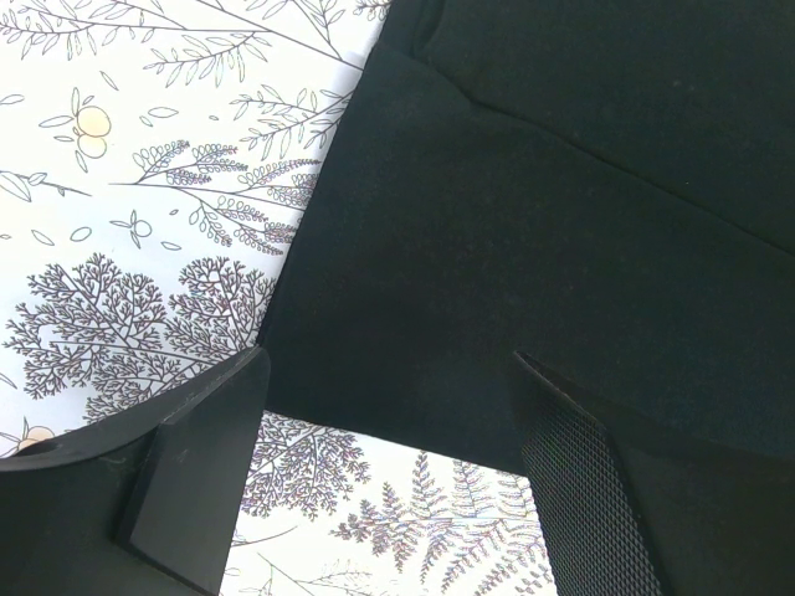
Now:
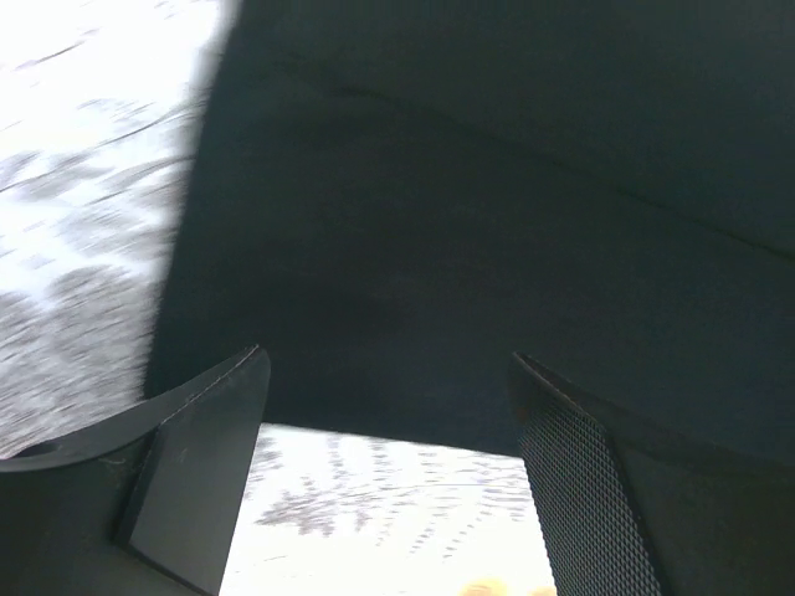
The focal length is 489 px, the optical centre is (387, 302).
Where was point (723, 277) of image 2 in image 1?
out of view
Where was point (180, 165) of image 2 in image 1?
[309, 168]
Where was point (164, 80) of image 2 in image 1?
[306, 85]
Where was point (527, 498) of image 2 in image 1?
hidden
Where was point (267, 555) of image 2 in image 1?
[331, 571]
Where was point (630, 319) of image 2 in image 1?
[734, 373]
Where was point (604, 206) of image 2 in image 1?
[720, 251]
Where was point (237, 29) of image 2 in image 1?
[381, 43]
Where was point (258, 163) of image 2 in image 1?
[383, 173]
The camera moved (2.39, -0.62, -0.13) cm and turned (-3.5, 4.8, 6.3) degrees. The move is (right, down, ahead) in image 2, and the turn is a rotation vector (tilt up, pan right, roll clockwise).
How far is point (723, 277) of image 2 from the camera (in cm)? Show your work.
Same point in image 1: out of view, so can't triangulate
Estimated depth: about 24.4 cm
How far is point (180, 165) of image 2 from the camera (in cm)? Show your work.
Same point in image 1: (309, 168)
Lens distortion: small
Corrected for the turn = (309, 168) rotated by (3.5, -4.8, -6.3) degrees = (248, 145)
Parallax in x = 248 - 180 = 68 px
Pixels from centre = 248 - 387 = -139 px
Depth = (focal length * move right - pixels from centre * move ahead) / parallax = (489 * 2.39 - (-139) * (-0.13)) / 68 = (1168.71 - 18.07) / 68 = 1150.64 / 68 = 16.9 cm
